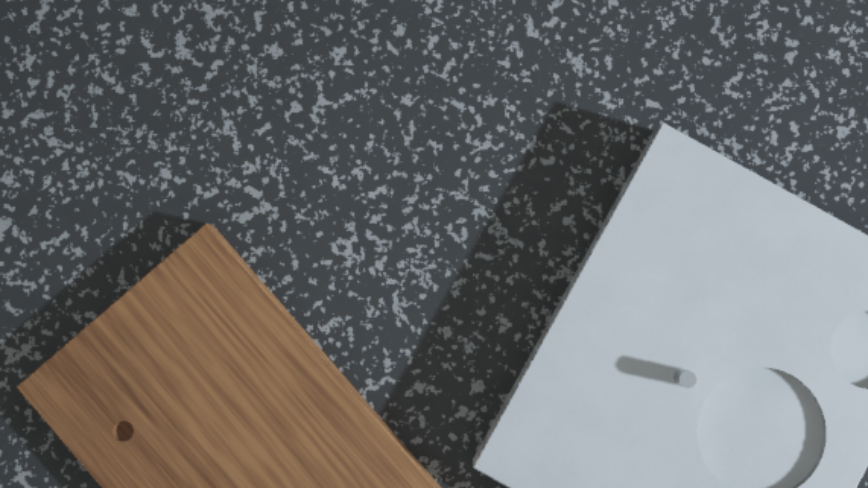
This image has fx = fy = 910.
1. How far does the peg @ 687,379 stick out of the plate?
~0.01 meters.
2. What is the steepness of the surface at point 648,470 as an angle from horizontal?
~0°.
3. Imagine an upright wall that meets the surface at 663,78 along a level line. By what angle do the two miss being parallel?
~90°.
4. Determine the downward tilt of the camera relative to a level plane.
~86°.
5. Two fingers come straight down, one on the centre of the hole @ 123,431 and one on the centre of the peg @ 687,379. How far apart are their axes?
~0.23 meters.
